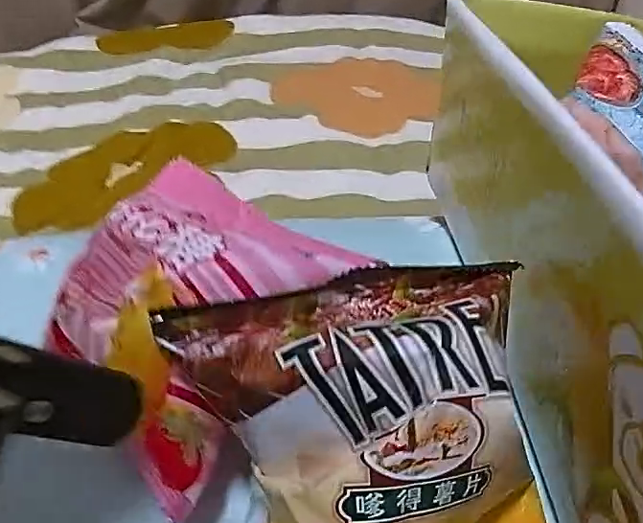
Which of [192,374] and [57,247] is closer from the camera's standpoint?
[192,374]

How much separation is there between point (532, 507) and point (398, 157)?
0.640 metres

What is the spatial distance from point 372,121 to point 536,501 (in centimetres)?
73.2

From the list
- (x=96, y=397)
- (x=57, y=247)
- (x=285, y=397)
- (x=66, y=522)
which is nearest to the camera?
(x=96, y=397)

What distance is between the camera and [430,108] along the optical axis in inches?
35.45

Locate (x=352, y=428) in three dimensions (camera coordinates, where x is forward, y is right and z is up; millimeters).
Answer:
(153, 8, -45)

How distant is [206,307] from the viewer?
0.584 ft

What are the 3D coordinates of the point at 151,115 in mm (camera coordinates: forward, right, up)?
(845, -251, 226)

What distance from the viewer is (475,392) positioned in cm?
15.5

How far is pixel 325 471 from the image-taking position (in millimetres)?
151

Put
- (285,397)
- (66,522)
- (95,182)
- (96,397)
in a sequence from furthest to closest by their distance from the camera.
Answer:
(95,182) → (66,522) → (285,397) → (96,397)

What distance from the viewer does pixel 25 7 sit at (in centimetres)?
120.3

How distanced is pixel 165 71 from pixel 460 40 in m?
0.819

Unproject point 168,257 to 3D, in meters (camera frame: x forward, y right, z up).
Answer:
(0.190, -0.050, 0.002)

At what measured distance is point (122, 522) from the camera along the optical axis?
0.188 metres

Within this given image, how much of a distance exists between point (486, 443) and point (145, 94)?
2.930 ft

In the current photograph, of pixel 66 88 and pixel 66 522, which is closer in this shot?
pixel 66 522

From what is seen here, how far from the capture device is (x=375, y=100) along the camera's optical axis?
90.1cm

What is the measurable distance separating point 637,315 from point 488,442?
5.4 cm

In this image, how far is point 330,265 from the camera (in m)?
0.197

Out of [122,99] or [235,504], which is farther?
[122,99]

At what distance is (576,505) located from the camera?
0.177 m

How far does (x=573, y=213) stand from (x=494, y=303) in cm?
3.8
